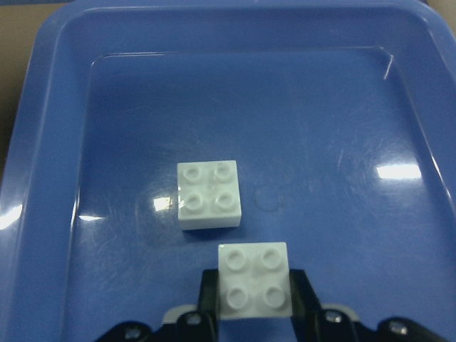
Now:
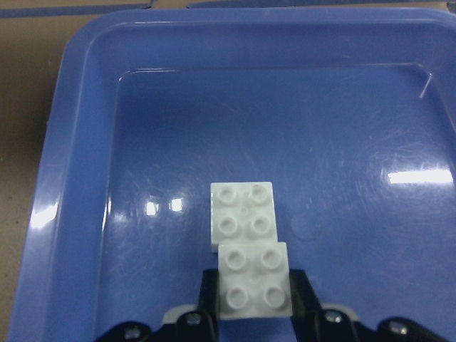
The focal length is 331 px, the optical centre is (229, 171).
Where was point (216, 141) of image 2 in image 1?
[186, 123]
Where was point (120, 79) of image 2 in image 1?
[92, 63]
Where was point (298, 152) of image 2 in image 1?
[264, 133]
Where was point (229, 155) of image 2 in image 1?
[198, 137]
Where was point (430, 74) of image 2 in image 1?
[391, 56]
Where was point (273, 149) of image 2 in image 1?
[240, 131]
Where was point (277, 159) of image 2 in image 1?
[244, 140]
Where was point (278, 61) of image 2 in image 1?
[247, 47]
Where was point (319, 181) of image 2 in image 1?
[284, 160]
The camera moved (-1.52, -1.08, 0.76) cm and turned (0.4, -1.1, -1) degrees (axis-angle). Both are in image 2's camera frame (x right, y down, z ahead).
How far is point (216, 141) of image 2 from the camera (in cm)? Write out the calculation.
Same point in image 1: (186, 123)
Lens distortion: small
With the camera's turn undone = (186, 123) rotated by (-0.4, 1.1, 1) degrees = (193, 125)
Shift in x = 193 - 216 = -23 px
Pixels from centre = 193 - 229 = -36 px
Depth = (focal length × move right - pixels from centre × move ahead) / shift = (331 × (-1.52) - (-36) × 0.76) / (-23) = (-503.12 - (-27.36)) / (-23) = -475.76 / (-23) = 20.7 cm
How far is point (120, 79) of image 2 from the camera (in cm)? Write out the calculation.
Same point in image 1: (92, 63)
Lens distortion: small
With the camera's turn undone = (92, 63) rotated by (-0.4, 1.1, 1) degrees = (102, 64)
Shift in x = 102 - 120 = -18 px
Pixels from centre = 102 - 229 = -127 px
Depth = (focal length × move right - pixels from centre × move ahead) / shift = (331 × (-1.52) - (-127) × 0.76) / (-18) = (-503.12 - (-96.52)) / (-18) = -406.6 / (-18) = 22.6 cm
